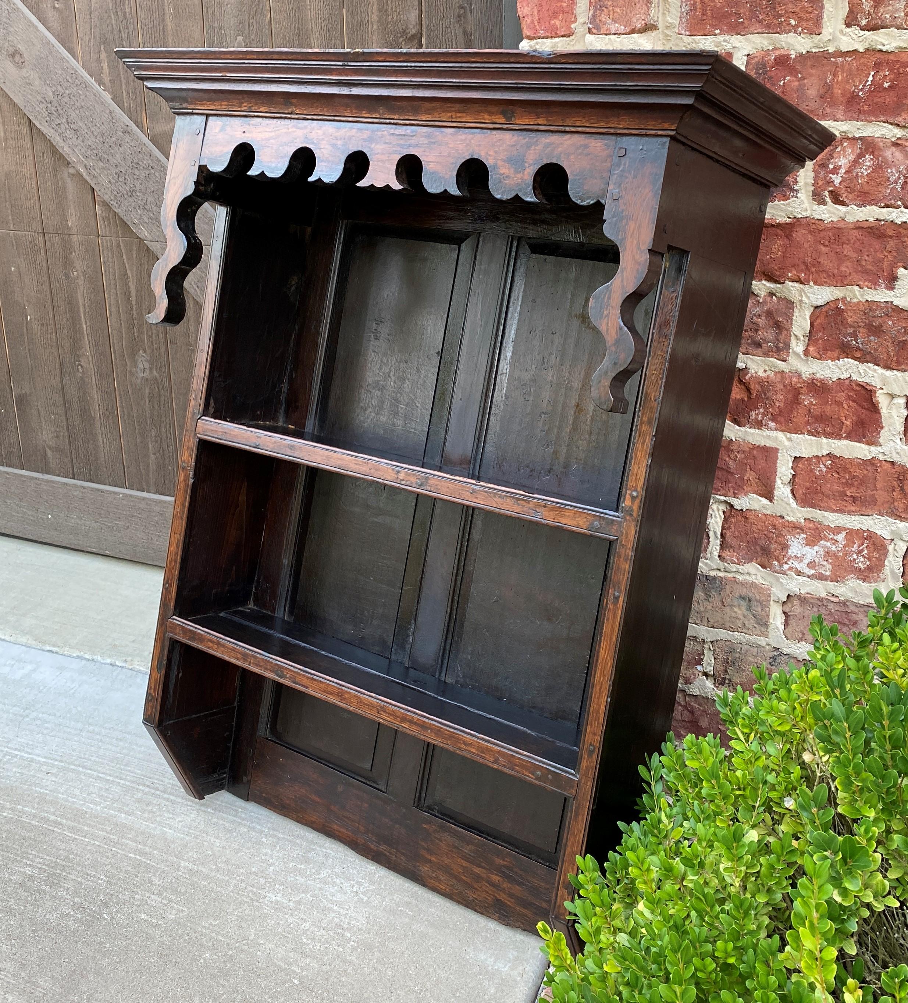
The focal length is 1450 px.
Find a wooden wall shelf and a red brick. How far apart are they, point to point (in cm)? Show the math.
Wooden wall shelf: pixel (452, 435), depth ≈ 158.3 cm
Red brick: pixel (802, 547), depth ≈ 150.9 cm
Gap in the image plane ≈ 38.4 cm
Depth gap = 158.3 - 150.9 = 7.4 cm
Total distance = √(gap in the image plane² + depth gap²) = √(38.4² + 7.4²) = 39.1 cm
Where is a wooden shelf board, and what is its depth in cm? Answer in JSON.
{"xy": [415, 477], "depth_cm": 143.9}
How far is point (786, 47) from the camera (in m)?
1.44
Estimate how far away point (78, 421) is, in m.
2.36
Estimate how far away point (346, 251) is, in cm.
165.9
